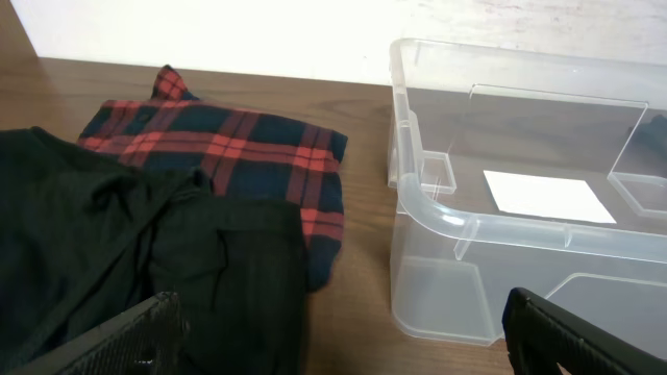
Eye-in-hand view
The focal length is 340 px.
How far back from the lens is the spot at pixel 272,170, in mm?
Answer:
308 millimeters
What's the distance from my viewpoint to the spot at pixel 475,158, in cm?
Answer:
42.1 centimeters
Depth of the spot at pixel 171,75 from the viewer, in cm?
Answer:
41.9 centimeters
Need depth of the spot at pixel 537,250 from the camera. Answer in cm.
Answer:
15.8 centimeters
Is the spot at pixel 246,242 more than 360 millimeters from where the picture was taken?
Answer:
no
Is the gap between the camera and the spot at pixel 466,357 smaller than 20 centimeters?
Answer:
no
